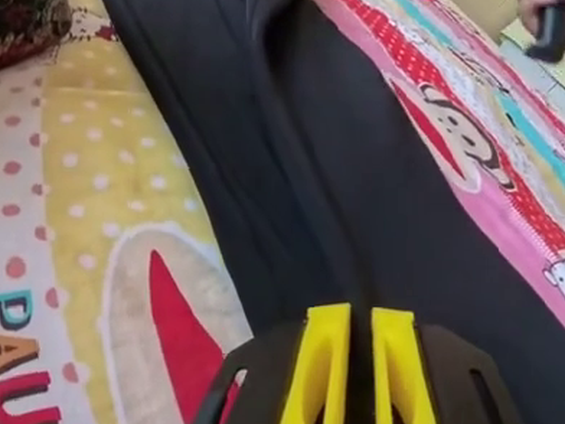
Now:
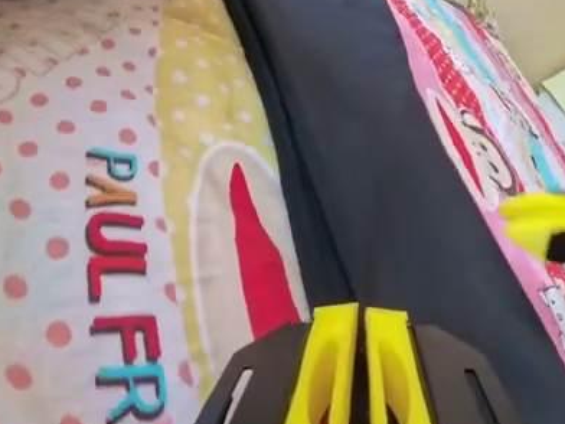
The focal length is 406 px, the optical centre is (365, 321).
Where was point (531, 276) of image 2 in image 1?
[532, 255]
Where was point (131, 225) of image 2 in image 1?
[37, 387]
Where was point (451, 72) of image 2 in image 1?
[403, 47]
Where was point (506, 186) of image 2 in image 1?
[487, 159]
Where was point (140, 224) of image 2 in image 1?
[46, 382]
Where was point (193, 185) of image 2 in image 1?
[102, 301]
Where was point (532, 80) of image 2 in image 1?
[491, 31]
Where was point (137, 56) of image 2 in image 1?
[20, 152]
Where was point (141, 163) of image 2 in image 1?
[37, 297]
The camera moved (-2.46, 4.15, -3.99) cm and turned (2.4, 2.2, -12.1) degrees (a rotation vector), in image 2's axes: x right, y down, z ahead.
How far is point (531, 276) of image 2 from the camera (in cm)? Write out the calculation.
Same point in image 1: (532, 255)
Lens distortion: too large to triangulate
Depth ≈ 47.1 cm
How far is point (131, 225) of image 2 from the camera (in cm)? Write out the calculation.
Same point in image 1: (37, 387)
Lens distortion: too large to triangulate
Depth ≈ 14.7 cm
